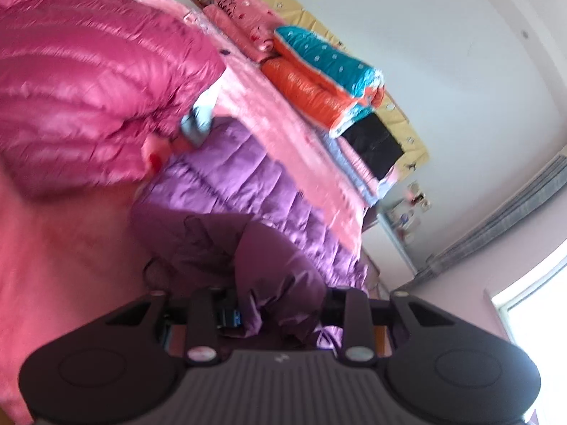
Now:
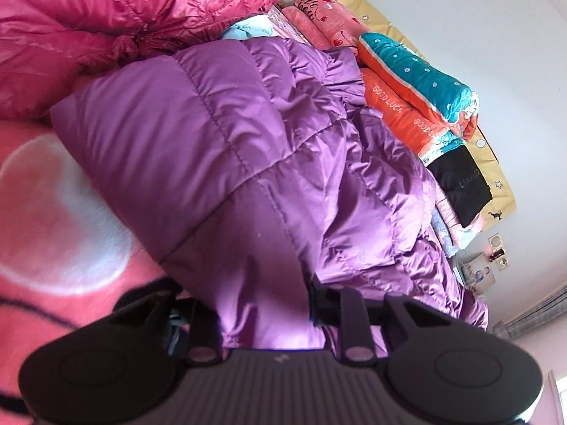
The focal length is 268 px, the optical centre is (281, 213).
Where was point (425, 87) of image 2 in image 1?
[332, 72]
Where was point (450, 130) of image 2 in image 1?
[358, 103]
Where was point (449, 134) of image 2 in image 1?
[358, 106]
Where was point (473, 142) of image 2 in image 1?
[383, 107]
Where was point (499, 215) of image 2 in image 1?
[414, 166]
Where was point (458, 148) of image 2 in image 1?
[368, 116]
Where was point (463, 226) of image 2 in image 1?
[379, 179]
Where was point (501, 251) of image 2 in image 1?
[421, 196]
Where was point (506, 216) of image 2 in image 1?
[421, 166]
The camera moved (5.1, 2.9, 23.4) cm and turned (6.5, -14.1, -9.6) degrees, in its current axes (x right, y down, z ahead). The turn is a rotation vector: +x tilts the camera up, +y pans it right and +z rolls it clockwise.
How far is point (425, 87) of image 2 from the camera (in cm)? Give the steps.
Match in image 1: (332, 72)
Lens distortion: too large to triangulate
Estimated depth ≈ 89.1 cm
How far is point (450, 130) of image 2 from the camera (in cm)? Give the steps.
Match in image 1: (358, 103)
Lens distortion: too large to triangulate
Estimated depth ≈ 101.9 cm
